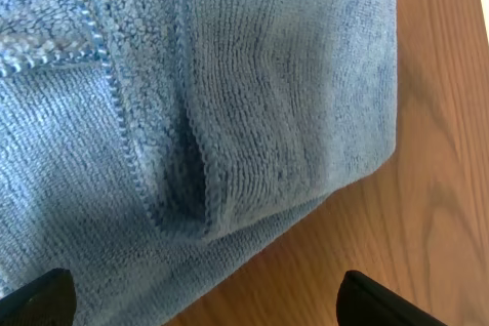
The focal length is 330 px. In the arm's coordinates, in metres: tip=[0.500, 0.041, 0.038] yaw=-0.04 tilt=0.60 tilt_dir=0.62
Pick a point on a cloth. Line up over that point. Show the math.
Cloth: at (202, 131)
Where the gripper would land: (154, 248)
Error right in the picture ≈ 0.002 m
Error up in the picture ≈ 0.044 m
Picture right, in the arm's axes = (cos(yaw), sin(yaw)) = (cos(-0.04), sin(-0.04)) = (0.999, -0.040)
Picture up, in the arm's axes = (-sin(yaw), cos(yaw)) = (0.040, 0.999)
Move = error right · picture right + error up · picture up = 0.002 · (0.999, -0.040) + 0.044 · (0.040, 0.999) = (0.004, 0.044) m
New position = tip + move = (0.500, 0.041) + (0.004, 0.044) = (0.504, 0.085) m
Length of the move = √(0.004² + 0.044²) = 0.044 m
Lined up to begin with (within 0.02 m)? 0.044 ≥ 0.02, so no
